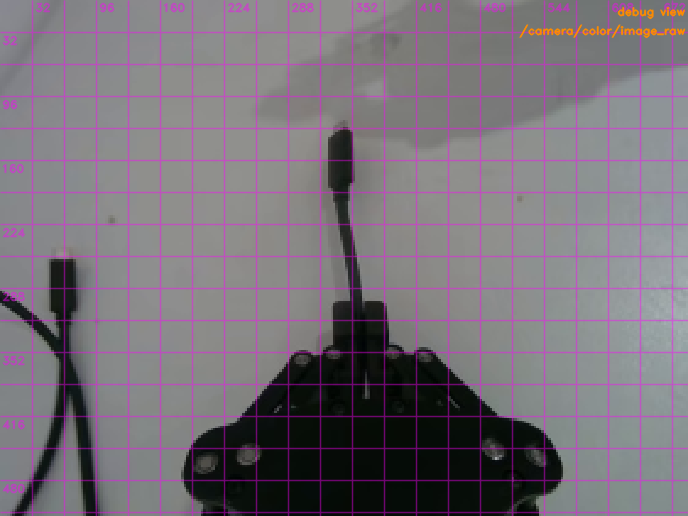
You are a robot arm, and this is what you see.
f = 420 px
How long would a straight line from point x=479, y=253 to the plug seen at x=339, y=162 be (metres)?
0.070

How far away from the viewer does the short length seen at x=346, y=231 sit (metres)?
0.176

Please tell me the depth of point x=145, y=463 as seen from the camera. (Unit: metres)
0.159

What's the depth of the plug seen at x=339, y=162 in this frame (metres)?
0.180

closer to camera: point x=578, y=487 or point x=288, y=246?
point x=578, y=487

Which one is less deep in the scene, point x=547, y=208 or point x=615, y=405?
point x=615, y=405

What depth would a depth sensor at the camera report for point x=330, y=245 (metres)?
0.184

